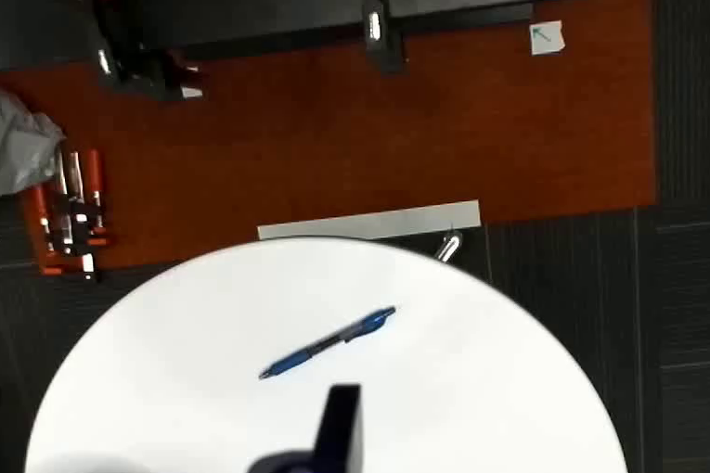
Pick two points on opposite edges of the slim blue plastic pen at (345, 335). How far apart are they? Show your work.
Actual size ≈ 14.4 cm
Edge pixels: (259, 379), (395, 311)
Size in the image = √((395 − 259)² + (379 − 311)²) = 152 px
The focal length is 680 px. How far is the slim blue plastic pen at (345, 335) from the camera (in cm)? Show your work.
Distance from the camera = focal length × actual size / size in the image = 680 × 14.4 / 152 = 64.4 cm
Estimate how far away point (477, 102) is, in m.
1.30
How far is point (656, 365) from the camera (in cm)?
148.8
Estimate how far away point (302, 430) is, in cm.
65.5
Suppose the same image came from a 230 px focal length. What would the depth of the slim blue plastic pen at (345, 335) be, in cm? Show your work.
Distance from the camera = focal length × actual size / size in the image = 230 × 14.4 / 152 = 21.8 cm
